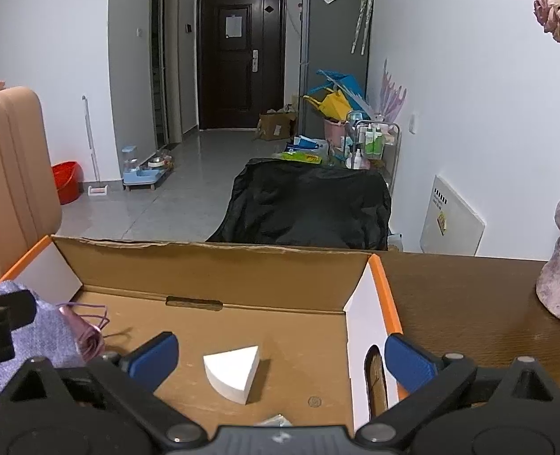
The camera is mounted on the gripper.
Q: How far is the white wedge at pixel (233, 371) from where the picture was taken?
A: Close to 219 mm.
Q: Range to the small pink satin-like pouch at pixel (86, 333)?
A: Around 213 mm.
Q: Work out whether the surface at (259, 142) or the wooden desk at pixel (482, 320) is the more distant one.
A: The surface at (259, 142).
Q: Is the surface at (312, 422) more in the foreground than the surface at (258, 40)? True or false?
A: true
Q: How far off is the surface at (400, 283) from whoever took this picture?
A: It's 352 mm away.
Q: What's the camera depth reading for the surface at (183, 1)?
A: Around 3230 mm.
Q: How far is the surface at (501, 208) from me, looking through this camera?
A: I'd say 772 mm.
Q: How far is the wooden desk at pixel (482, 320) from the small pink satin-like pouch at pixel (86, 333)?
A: About 374 mm apart.
